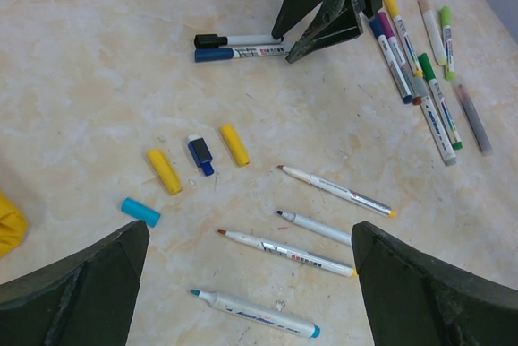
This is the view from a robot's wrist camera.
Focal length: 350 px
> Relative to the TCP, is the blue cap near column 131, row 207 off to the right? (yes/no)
no
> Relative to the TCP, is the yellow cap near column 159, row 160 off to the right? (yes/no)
no
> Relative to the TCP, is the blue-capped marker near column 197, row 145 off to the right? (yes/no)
no
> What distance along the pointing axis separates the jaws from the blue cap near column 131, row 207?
roughly 8.1 centimetres
